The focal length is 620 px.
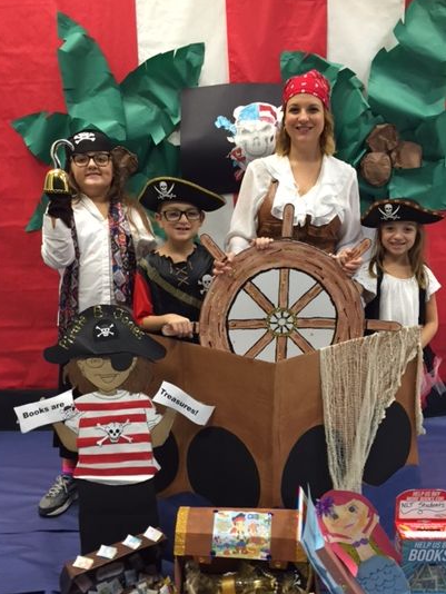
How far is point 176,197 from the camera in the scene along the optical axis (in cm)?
169

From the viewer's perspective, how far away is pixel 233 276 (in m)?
1.62

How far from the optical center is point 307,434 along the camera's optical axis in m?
1.60

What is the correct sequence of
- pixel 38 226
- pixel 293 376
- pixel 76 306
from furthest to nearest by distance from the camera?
pixel 38 226, pixel 76 306, pixel 293 376

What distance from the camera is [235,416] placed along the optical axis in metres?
1.62

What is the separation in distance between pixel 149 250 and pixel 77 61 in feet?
2.13

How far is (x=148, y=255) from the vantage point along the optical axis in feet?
5.88

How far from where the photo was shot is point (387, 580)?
1495mm

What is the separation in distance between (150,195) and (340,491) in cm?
94

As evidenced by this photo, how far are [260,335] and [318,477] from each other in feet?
1.35

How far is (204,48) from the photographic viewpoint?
1.92 metres

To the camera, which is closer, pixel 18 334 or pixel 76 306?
pixel 76 306

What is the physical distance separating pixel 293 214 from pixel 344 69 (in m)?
0.59

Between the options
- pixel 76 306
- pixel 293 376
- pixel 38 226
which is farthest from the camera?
pixel 38 226

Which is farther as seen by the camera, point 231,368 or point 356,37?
point 356,37

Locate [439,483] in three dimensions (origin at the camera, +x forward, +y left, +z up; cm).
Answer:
(165, -59, -51)

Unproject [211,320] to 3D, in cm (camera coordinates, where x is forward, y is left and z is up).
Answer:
(163, 3, -6)

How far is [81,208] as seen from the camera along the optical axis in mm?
1788

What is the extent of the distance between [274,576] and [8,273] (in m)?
1.63

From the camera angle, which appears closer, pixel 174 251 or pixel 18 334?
pixel 174 251

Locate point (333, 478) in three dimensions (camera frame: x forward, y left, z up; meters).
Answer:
(1.62, -0.29, -0.48)

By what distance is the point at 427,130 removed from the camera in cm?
174

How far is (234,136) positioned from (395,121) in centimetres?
49
